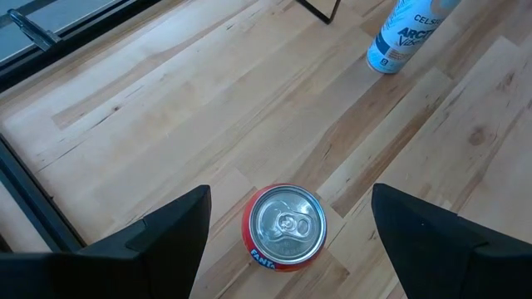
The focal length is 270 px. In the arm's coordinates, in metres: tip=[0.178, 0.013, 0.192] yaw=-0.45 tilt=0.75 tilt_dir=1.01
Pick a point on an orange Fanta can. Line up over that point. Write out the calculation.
Orange Fanta can: pixel (283, 226)
Going straight down, the gripper lands at: (270, 225)
Offset right in the image ~ 0.009 m
Offset up in the image ~ -0.001 m
Image right, in the arm's axes = (cos(yaw), sin(yaw)) = (cos(-0.45), sin(-0.45)) = (0.900, -0.435)
Image up, in the arm's axes = (-sin(yaw), cos(yaw)) = (0.435, 0.900)
Move = offset right * image right + offset up * image up = 0.009 * (0.900, -0.435) + (-0.001) * (0.435, 0.900) = (0.008, -0.005) m
Goal = tip + move = (0.178, 0.013) + (0.008, -0.005) = (0.186, 0.008) m
Length of the move = sqrt(0.008**2 + (-0.005)**2) = 0.009 m
Lined up already (within 0.02 m)? 0.009 < 0.02, so yes
